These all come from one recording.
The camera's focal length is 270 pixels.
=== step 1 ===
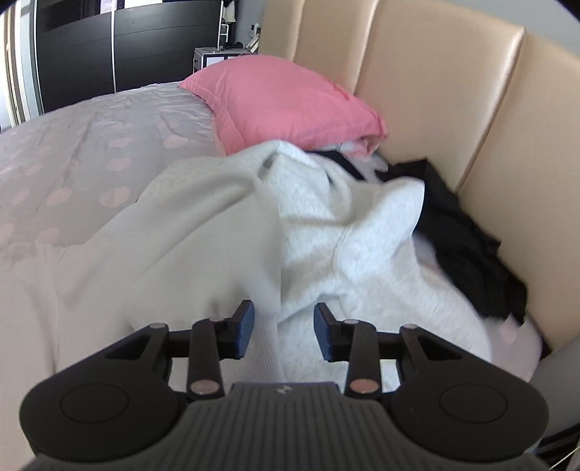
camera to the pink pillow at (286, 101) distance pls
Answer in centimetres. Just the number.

65.3

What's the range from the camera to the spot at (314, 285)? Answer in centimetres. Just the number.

22.0

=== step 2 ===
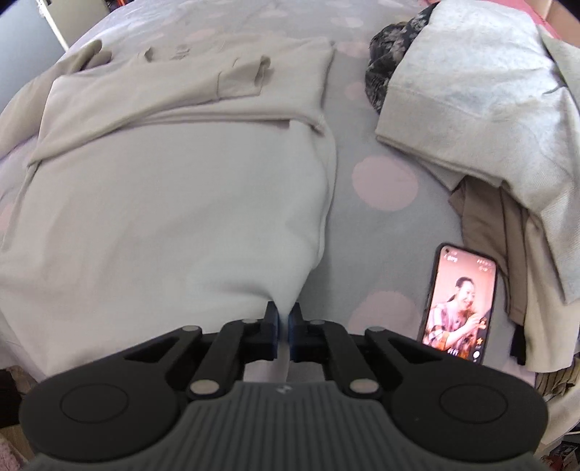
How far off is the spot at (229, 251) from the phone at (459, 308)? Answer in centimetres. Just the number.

21.4

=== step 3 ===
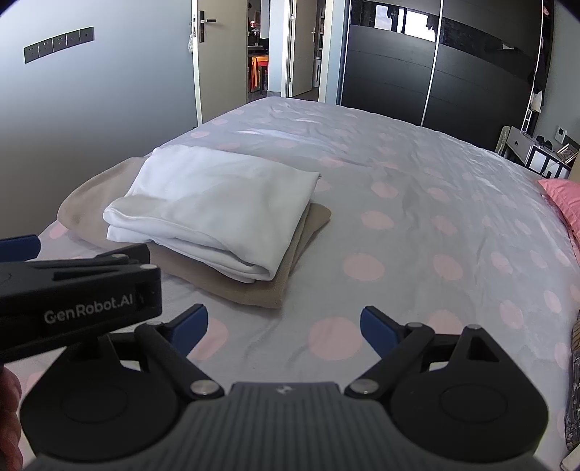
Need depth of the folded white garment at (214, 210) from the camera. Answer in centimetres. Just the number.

37.3

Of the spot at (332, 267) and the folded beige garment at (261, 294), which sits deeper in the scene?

spot at (332, 267)

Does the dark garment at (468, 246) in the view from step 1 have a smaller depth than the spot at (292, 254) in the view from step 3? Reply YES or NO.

NO

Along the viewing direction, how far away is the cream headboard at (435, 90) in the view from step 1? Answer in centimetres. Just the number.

54.8

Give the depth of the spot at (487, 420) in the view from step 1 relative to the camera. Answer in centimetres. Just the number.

3.6

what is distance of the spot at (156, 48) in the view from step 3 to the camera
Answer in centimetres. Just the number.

124.0

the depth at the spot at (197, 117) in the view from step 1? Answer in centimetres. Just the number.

82.5

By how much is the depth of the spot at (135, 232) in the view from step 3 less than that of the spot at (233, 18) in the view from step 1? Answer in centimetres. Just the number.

130.5

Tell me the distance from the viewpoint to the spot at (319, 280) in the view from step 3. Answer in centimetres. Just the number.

42.0

